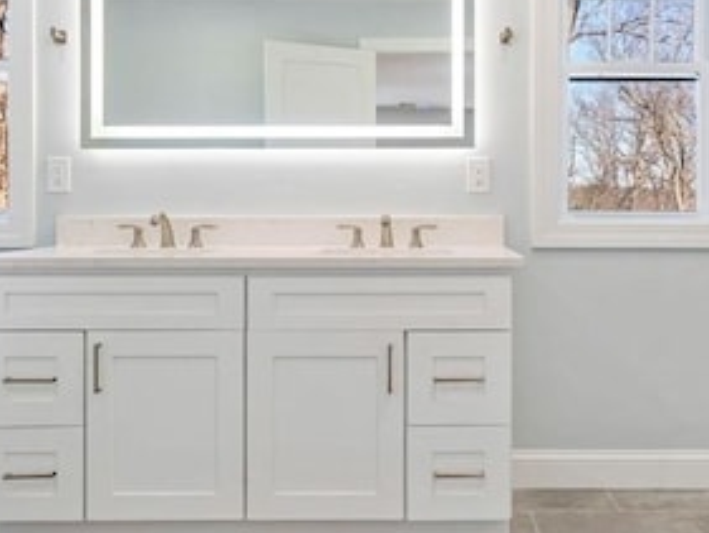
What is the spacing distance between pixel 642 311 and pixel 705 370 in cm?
29

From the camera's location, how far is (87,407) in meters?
2.47

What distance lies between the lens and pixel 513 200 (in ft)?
9.46

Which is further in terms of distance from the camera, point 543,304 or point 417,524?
point 543,304

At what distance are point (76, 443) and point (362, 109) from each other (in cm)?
134

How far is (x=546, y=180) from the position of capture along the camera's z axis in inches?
112

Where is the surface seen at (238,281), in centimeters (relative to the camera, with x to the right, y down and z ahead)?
(-31, 4, 242)

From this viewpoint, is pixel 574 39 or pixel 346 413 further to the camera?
pixel 574 39

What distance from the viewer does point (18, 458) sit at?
250 centimetres

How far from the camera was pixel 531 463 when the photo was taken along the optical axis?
9.57 ft

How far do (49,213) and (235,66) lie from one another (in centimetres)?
80

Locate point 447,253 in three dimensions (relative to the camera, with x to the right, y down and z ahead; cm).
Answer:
(27, -4, 247)

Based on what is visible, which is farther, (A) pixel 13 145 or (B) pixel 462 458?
(A) pixel 13 145

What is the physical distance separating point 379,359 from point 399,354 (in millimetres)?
57

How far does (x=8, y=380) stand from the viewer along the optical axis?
2.49m

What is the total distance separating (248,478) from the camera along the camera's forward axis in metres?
2.44

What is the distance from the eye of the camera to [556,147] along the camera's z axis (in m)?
2.84

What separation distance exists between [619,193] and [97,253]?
1735mm

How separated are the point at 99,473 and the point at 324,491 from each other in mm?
611

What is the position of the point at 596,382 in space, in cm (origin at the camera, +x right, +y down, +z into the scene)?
(83, 39, 289)

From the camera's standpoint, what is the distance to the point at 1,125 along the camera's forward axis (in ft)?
10.4
